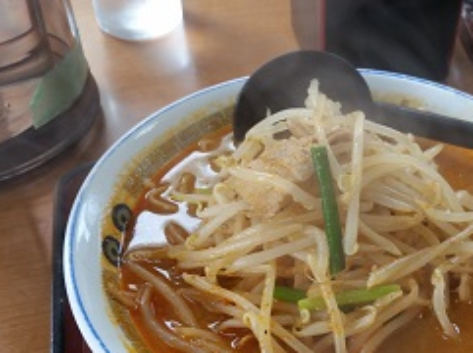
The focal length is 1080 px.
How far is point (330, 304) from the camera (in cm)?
40.2
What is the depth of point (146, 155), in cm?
45.4
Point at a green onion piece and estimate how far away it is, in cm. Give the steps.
Location: (328, 210)
Endpoints: (318, 148), (338, 271)
Apparent span = sqrt((338 - 318)**2 + (271 - 148)**2) = 125 px
Physical span ~ 4.8 cm
Depth = focal length * physical span / apparent span = 1080 * 4.8 / 125 = 41.5 cm
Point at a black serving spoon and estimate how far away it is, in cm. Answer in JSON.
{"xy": [450, 130], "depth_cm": 46.0}
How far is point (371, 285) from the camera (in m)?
0.41
